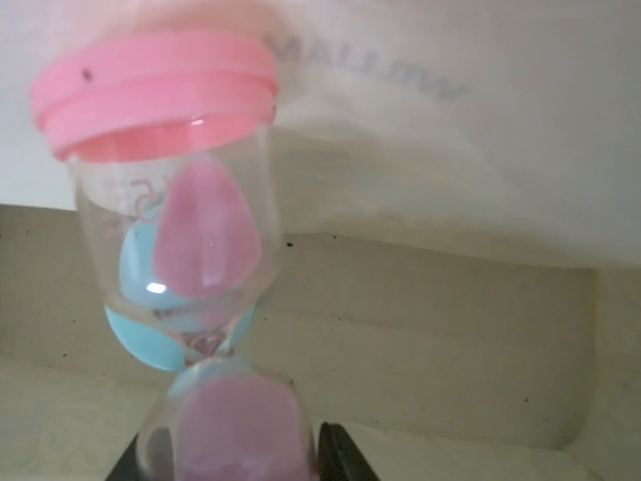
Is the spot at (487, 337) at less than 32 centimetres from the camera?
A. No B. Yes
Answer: B
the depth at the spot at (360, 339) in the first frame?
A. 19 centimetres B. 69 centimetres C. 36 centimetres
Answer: A
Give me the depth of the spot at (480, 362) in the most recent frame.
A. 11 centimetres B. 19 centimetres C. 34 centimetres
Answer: B
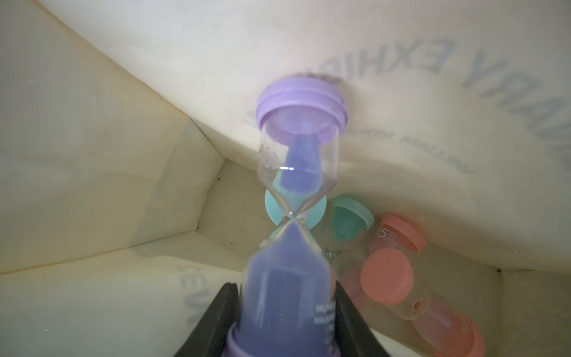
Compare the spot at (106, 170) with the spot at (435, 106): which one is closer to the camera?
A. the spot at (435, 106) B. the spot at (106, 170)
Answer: A
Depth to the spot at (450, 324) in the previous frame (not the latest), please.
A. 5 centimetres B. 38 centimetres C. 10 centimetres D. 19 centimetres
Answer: D
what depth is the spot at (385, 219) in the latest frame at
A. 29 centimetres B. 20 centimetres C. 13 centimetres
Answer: B
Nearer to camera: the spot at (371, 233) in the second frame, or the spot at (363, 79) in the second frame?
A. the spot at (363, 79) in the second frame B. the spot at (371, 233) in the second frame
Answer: A
